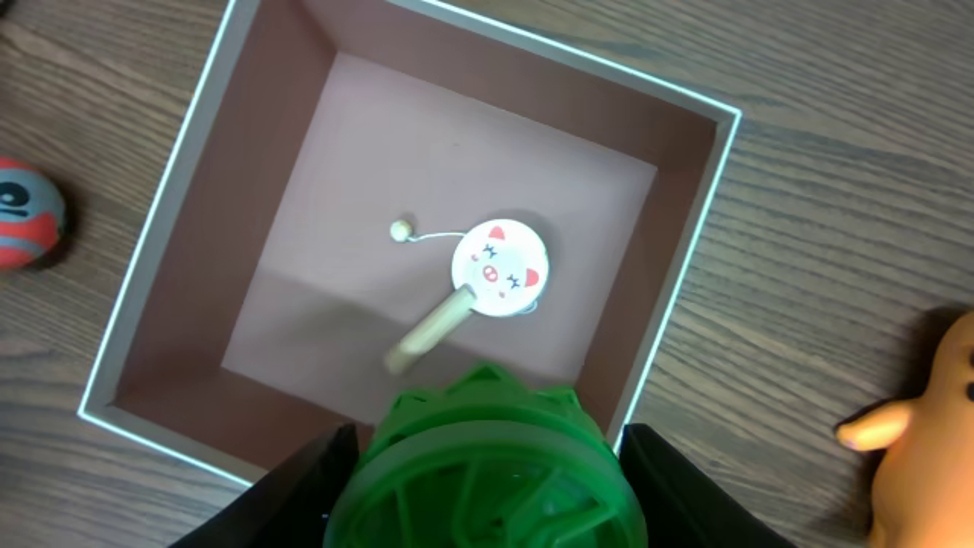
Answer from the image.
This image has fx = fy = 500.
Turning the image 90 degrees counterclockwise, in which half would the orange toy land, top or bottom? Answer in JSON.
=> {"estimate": "top"}
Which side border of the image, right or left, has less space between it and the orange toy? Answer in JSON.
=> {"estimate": "right"}
